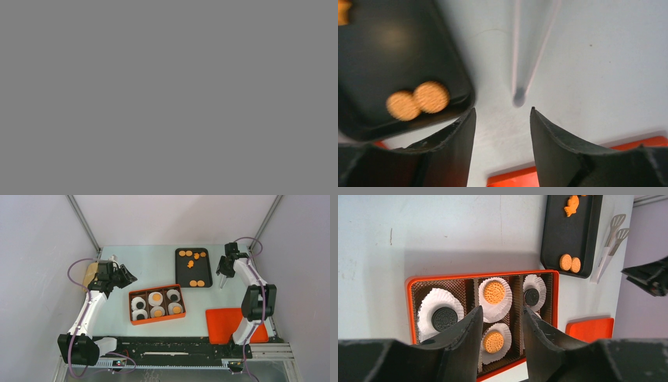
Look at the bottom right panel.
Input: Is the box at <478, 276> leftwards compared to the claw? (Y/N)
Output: Y
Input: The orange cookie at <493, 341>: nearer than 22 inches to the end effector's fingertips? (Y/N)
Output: Y
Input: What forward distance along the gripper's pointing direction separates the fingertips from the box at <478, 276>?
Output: Estimated 11.8 centimeters.
